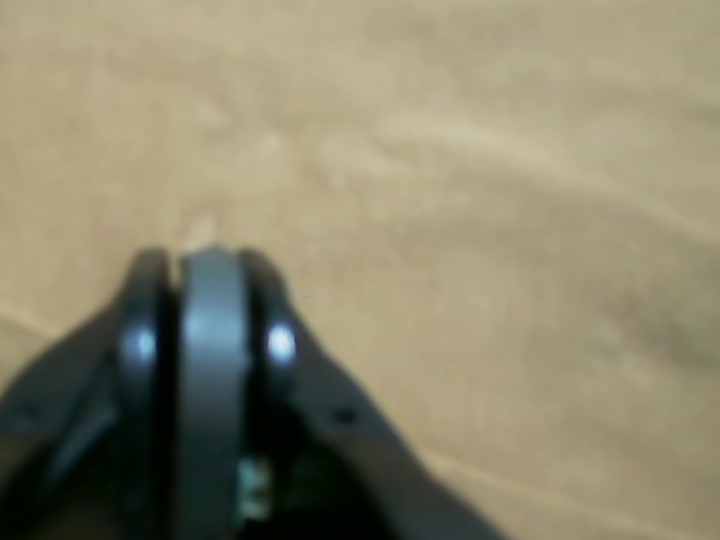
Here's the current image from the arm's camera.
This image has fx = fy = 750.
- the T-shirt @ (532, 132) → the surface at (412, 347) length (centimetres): 4.5
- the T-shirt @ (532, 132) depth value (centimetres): 14.8
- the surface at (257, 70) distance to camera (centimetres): 13.6
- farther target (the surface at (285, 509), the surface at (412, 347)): surface at (412, 347)
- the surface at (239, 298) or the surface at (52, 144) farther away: surface at (52, 144)
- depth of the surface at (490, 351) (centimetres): 14.0
